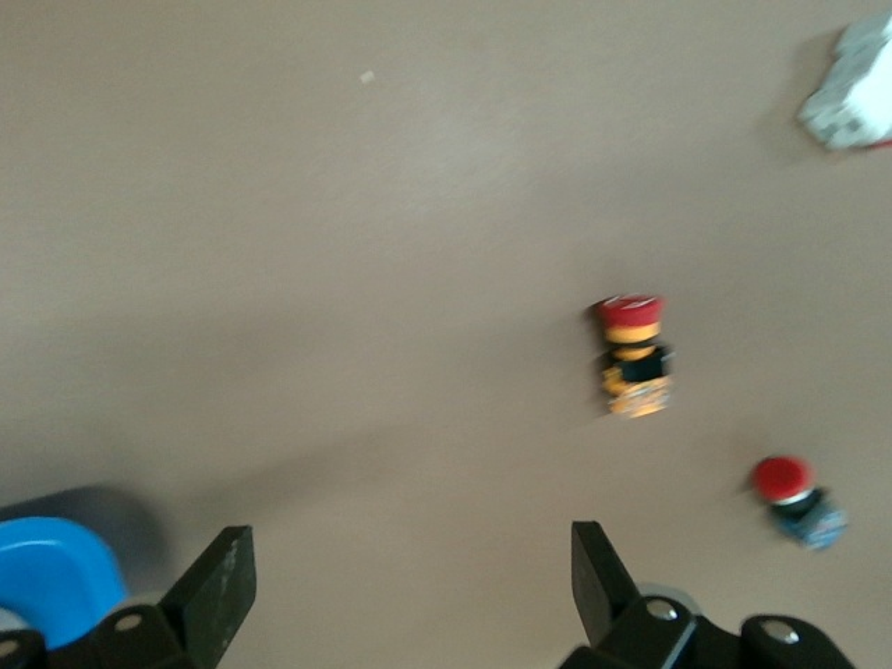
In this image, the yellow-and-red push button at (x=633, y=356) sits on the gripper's right.
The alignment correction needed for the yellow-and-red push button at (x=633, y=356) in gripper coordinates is 5.2 inches to the right and 1.0 inches up.
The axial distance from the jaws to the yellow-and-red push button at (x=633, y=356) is 7.5 inches.
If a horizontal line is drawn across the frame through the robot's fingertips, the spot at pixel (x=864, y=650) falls below it.
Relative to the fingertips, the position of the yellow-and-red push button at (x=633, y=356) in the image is higher.
